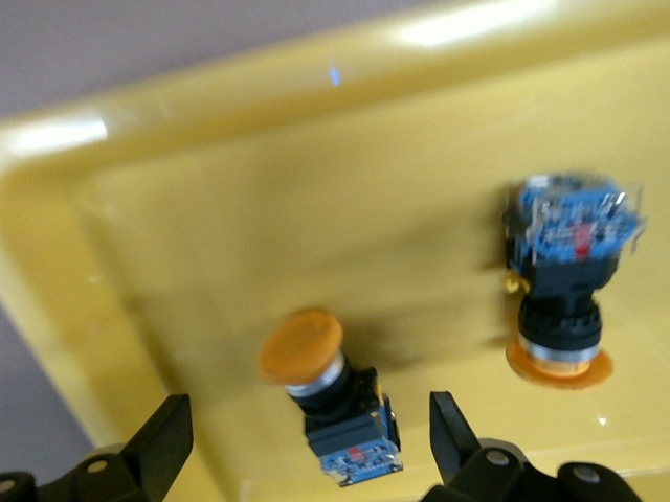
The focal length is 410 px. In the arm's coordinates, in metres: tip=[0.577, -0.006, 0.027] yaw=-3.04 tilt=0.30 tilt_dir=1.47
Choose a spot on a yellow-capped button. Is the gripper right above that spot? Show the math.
Yellow-capped button: at (333, 402)
Where the gripper would land: (310, 399)
Error right in the image ~ 0.009 m
Error up in the image ~ -0.004 m
Image right, in the arm's axes = (cos(yaw), sin(yaw)) = (cos(-3.04), sin(-3.04)) = (-0.995, -0.101)
Image up, in the arm's axes = (-sin(yaw), cos(yaw)) = (0.101, -0.995)
Move = error right * image right + error up * image up = 0.009 * (-0.995, -0.101) + (-0.004) * (0.101, -0.995) = (-0.009, 0.003) m
Target = tip + move = (0.577, -0.006) + (-0.009, 0.003) = (0.568, -0.003) m
Distance to move = sqrt((-0.009)**2 + 0.003**2) = 0.009 m
Lined up (within 0.02 m)? 0.009 < 0.02, so yes
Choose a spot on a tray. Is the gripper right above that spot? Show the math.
Tray: at (210, 116)
Where the gripper would land: (310, 399)
Error right in the image ~ -0.029 m
Error up in the image ~ 0.110 m
Image right, in the arm's axes = (cos(yaw), sin(yaw)) = (cos(-3.04), sin(-3.04)) = (-0.995, -0.101)
Image up, in the arm's axes = (-sin(yaw), cos(yaw)) = (0.101, -0.995)
Move = error right * image right + error up * image up = -0.029 * (-0.995, -0.101) + 0.110 * (0.101, -0.995) = (0.040, -0.107) m
Target = tip + move = (0.577, -0.006) + (0.040, -0.107) = (0.617, -0.113) m
Distance to move = sqrt(0.040**2 + (-0.107)**2) = 0.114 m
Lined up (within 0.02 m)? 0.114 >= 0.02, so no
